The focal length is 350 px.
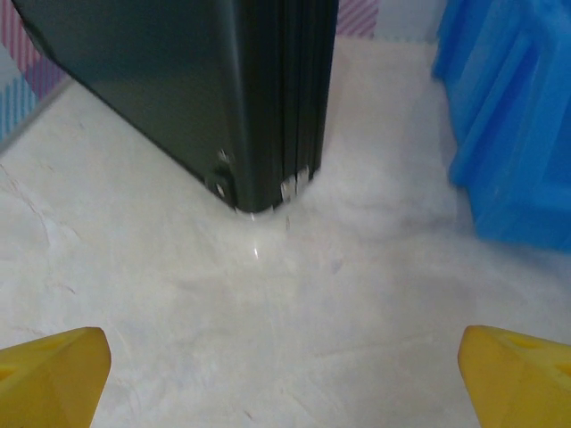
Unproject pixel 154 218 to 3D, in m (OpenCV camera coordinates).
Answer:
(-0.080, 0.002, 0.223)

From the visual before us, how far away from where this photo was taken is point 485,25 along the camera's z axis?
0.760 ft

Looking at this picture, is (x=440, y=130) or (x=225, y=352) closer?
(x=225, y=352)

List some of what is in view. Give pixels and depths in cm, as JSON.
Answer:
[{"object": "black briefcase", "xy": [205, 89], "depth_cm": 14.6}]

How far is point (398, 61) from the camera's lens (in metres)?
0.344

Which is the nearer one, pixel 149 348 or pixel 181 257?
pixel 149 348

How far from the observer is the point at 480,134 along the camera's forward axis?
20.0 centimetres

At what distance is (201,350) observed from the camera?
172 millimetres

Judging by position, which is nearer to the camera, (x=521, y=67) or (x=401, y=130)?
(x=521, y=67)

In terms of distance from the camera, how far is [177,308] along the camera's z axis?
0.186m

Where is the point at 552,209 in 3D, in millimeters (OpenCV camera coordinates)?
(124, -3, 158)

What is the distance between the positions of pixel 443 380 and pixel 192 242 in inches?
5.96

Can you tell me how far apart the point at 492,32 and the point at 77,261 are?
288 mm

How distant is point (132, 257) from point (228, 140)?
9.8 centimetres

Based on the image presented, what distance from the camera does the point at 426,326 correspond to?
179 mm

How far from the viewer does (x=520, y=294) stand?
0.189 metres

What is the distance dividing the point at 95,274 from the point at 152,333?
53 millimetres

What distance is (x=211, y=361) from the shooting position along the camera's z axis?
6.65 inches
